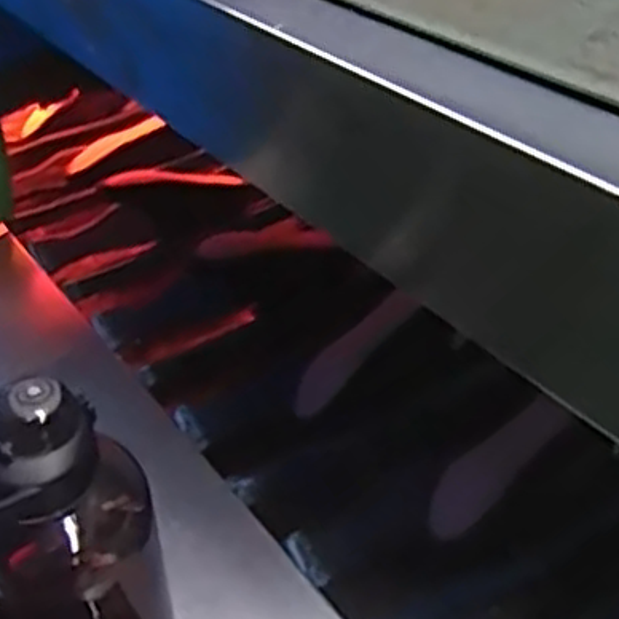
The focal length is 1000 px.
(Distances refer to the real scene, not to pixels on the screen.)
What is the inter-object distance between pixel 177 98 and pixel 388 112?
14.43 inches

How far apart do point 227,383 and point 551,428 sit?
42.8 cm

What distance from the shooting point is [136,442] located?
2.788 feet

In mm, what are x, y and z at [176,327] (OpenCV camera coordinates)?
(-147, 20, 1100)

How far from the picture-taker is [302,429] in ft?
3.085

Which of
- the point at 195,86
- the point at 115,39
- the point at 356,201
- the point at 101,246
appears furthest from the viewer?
the point at 101,246

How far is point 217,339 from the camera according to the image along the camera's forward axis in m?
1.119

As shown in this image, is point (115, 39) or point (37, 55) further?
point (37, 55)

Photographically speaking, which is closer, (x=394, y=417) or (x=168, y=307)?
(x=394, y=417)

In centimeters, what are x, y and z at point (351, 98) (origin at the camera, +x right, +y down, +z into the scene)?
(4.3, -21.8, 103.2)

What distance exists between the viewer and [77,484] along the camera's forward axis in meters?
0.559

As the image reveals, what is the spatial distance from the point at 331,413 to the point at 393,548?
156mm

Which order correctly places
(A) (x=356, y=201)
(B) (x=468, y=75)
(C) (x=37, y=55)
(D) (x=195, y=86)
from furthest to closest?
(A) (x=356, y=201), (C) (x=37, y=55), (D) (x=195, y=86), (B) (x=468, y=75)

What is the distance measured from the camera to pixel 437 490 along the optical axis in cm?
84.9

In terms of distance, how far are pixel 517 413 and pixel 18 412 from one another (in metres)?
0.444

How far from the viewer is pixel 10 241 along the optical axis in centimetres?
116.3

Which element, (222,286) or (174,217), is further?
(174,217)

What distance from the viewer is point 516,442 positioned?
0.835m

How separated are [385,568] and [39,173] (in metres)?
0.826

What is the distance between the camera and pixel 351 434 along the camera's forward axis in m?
0.938

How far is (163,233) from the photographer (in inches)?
49.68

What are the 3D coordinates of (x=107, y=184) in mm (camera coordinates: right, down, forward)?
(-256, -158, 1250)

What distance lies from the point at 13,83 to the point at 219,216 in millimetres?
328
